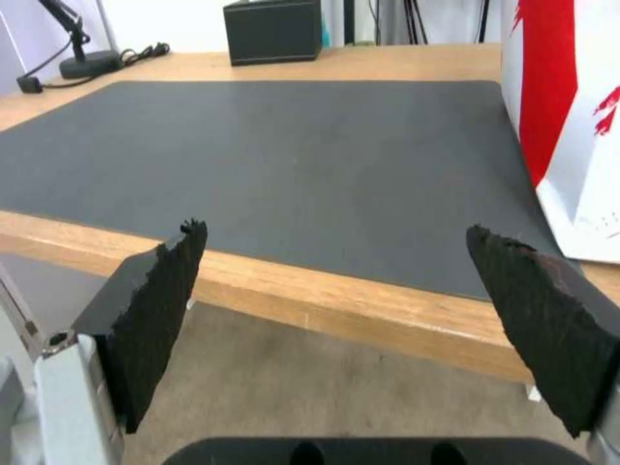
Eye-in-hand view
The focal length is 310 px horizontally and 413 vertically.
1. Could you check which is nearer to the camera, the spot at (23,92) or the spot at (321,90)? Answer in a sentence.
It's the spot at (321,90).
2. From where this photo was taken, how far away is the black tissue box? Tell me briefly.
Somewhere near 0.693 meters.
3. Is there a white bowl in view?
no
